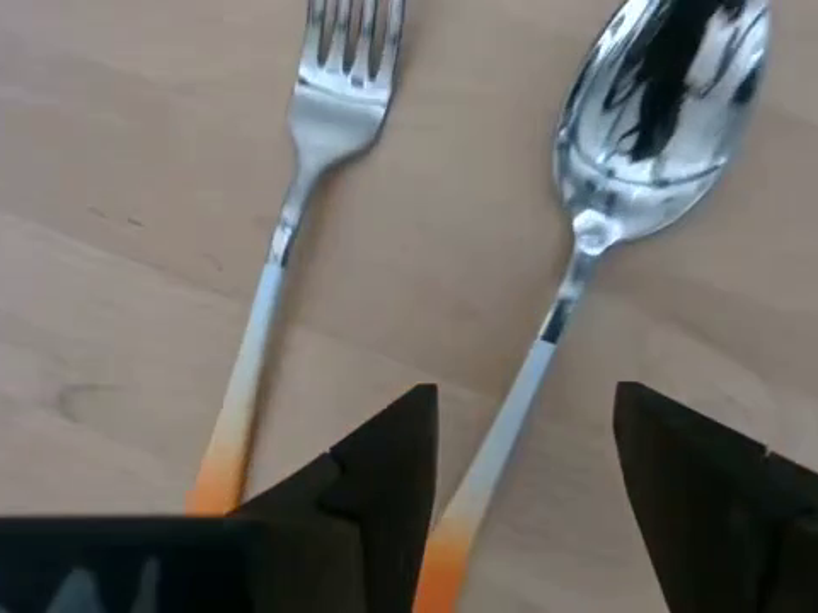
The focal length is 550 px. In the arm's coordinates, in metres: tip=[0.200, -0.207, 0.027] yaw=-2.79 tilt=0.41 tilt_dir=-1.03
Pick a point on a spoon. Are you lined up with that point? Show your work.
Spoon: at (639, 103)
Where the gripper would land: (523, 389)
Gap right in the image ≈ 0.026 m
Gap up in the image ≈ 0.066 m
Image right, in the arm's axes = (cos(yaw), sin(yaw)) = (cos(-2.79), sin(-2.79)) = (-0.939, -0.344)
Image up, in the arm's axes = (-sin(yaw), cos(yaw)) = (0.344, -0.939)
Move = gap right × image right + gap up × image up = 0.026 × (-0.939, -0.344) + 0.066 × (0.344, -0.939) = (-0.002, -0.071) m
Target = tip + move = (0.200, -0.207) + (-0.002, -0.071) = (0.198, -0.278) m
Length of the move = √((-0.002)² + (-0.071)²) = 0.071 m
Lined up (within 0.02 m)? 0.071 ≥ 0.02, so no
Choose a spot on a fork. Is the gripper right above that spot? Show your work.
Fork: at (292, 222)
Where the gripper would land: (523, 389)
Gap right in the image ≈ -0.059 m
Gap up in the image ≈ 0.042 m
Image right, in the arm's axes = (cos(yaw), sin(yaw)) = (cos(-2.79), sin(-2.79)) = (-0.939, -0.344)
Image up, in the arm's axes = (-sin(yaw), cos(yaw)) = (0.344, -0.939)
Move = gap right × image right + gap up × image up = -0.059 × (-0.939, -0.344) + 0.042 × (0.344, -0.939) = (0.070, -0.019) m
Target = tip + move = (0.200, -0.207) + (0.070, -0.019) = (0.270, -0.226) m
Length of the move = √(0.070² + (-0.019)²) = 0.073 m
Lined up (within 0.02 m)? 0.073 ≥ 0.02, so no
